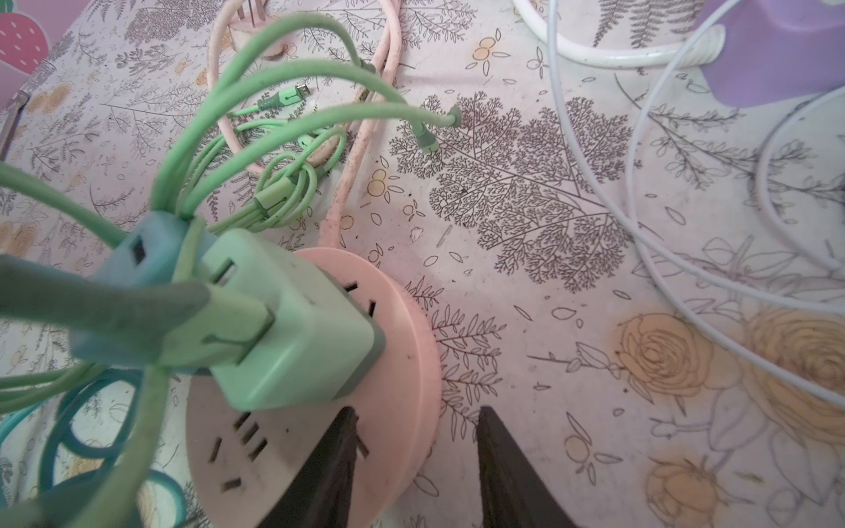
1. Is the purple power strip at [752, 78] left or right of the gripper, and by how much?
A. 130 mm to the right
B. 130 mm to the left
A.
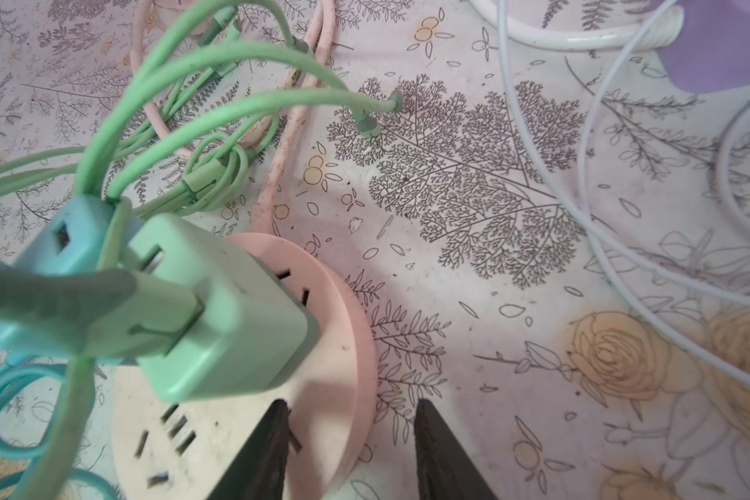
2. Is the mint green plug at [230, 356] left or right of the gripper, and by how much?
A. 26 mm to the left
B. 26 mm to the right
A.
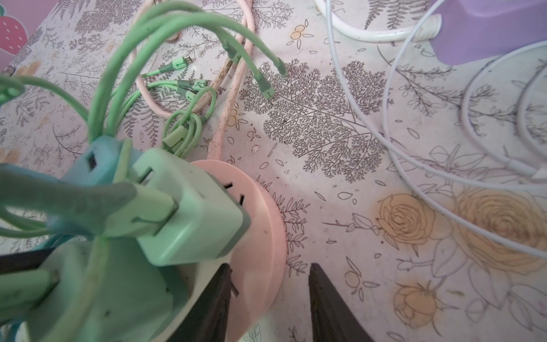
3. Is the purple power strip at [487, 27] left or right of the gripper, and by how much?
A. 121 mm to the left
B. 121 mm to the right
B.
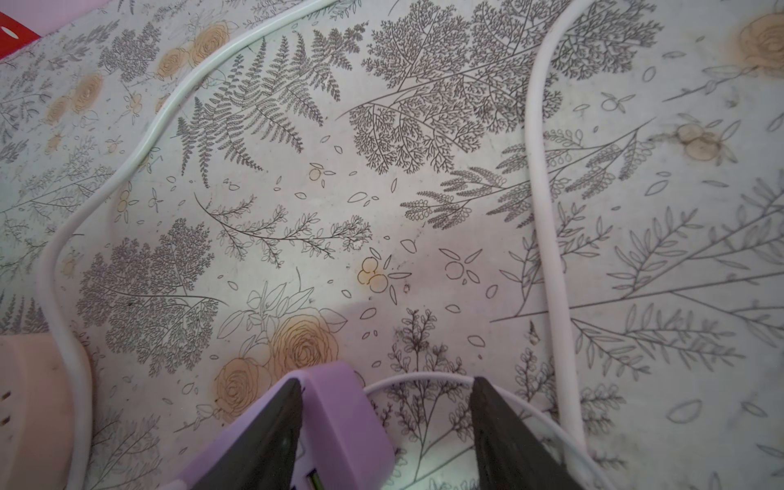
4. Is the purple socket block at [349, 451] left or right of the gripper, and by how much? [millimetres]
11 mm to the left
